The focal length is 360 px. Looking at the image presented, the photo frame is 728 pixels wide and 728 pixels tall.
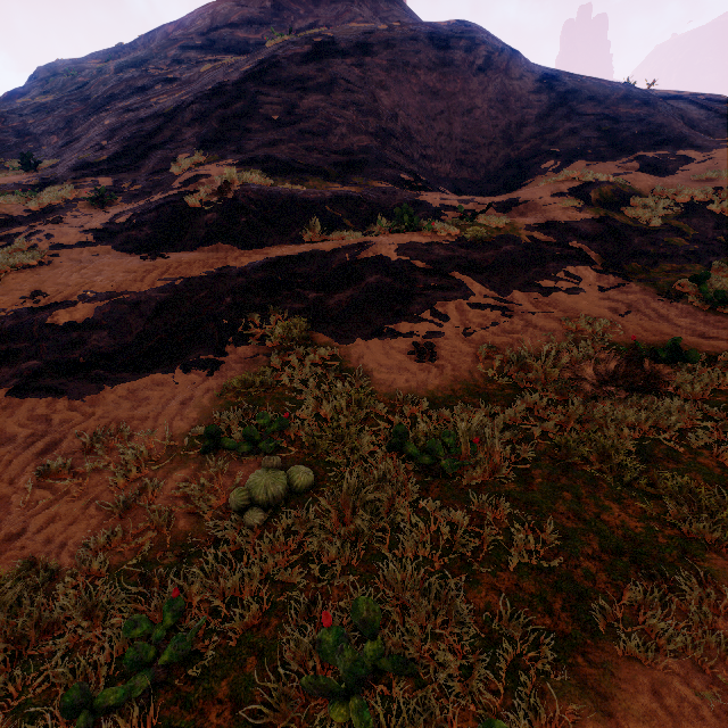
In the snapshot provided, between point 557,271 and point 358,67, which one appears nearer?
point 557,271

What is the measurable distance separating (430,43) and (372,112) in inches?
210

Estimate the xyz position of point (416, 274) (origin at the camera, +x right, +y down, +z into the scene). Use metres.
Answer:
(0.91, -1.54, 6.29)

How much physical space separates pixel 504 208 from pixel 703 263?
4.40m

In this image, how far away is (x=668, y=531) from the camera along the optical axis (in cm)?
236

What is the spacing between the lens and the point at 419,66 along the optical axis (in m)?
14.3

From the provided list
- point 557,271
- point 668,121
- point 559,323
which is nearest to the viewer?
point 559,323

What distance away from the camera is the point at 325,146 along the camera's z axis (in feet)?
37.2

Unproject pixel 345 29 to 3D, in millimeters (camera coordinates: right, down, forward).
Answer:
(-783, -13977, 15188)

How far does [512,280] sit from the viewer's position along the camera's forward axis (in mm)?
6566

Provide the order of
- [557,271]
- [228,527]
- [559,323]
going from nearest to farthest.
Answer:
[228,527] < [559,323] < [557,271]

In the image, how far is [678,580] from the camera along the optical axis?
1986 millimetres

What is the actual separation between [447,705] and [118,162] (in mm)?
15320

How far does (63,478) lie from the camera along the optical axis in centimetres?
357

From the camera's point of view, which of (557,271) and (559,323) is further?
(557,271)

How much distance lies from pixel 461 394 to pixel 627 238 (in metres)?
6.48

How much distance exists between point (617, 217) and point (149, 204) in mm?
10963

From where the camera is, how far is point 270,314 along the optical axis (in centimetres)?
576

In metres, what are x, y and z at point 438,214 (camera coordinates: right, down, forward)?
(1.94, -3.89, 9.48)

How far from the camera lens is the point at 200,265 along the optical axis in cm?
646

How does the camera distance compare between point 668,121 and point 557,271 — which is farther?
point 668,121

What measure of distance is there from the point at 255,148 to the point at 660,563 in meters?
12.6

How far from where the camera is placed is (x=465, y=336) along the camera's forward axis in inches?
212
